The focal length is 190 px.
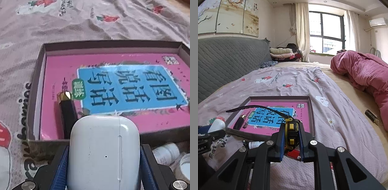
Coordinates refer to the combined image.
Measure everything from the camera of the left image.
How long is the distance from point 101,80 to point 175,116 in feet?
0.432

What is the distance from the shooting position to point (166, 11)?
606mm

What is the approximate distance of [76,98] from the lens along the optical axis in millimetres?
280

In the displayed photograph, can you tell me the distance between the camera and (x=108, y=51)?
377mm

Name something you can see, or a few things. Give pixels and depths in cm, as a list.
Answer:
- white earbud case (104, 161): 10.1 cm
- white bottle (166, 153): 19.9 cm
- pink book (128, 86): 30.0 cm
- black tube (67, 111): 23.0 cm

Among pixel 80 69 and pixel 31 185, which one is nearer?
pixel 31 185

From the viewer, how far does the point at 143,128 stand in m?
0.240

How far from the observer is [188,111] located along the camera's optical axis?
264mm

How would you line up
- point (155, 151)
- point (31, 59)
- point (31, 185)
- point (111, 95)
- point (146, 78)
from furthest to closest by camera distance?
point (31, 59) → point (146, 78) → point (111, 95) → point (155, 151) → point (31, 185)

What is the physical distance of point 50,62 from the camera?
346 mm

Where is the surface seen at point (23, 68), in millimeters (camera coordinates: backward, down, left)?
(-332, -50, 134)

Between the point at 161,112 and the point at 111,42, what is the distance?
0.594 feet

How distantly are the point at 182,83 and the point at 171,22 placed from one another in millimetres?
359

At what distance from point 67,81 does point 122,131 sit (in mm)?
211

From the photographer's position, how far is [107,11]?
1.909 ft

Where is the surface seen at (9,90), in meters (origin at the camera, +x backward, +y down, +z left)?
(-0.289, -0.009, 0.141)

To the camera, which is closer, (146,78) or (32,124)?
(32,124)

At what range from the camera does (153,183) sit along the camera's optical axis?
0.079 meters
